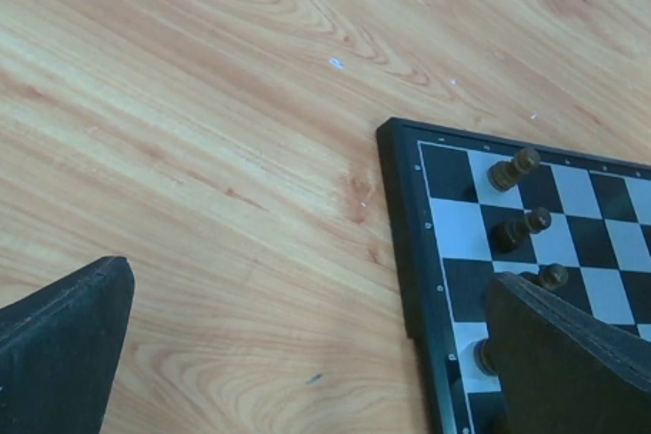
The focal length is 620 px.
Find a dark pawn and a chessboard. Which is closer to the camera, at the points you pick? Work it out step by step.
Dark pawn: at (506, 172), depth ≈ 32.6 cm
Chessboard: at (616, 239), depth ≈ 36.0 cm
Depths: 32.6 < 36.0
Answer: dark pawn
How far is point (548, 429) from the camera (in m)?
0.11
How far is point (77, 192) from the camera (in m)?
0.25
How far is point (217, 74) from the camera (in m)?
0.30
